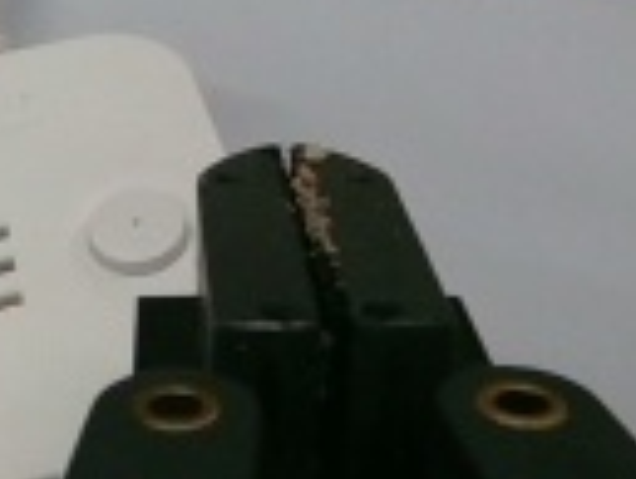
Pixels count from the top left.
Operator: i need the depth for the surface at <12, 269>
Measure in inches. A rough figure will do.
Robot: About 6 in.
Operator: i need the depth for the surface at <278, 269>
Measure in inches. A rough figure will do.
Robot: About 3 in.
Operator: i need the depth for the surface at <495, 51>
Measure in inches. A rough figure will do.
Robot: About 9 in.
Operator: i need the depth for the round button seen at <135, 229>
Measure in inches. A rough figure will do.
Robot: About 6 in.
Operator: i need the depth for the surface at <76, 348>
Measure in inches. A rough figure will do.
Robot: About 6 in.
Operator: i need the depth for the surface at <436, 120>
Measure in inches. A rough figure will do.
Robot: About 8 in.
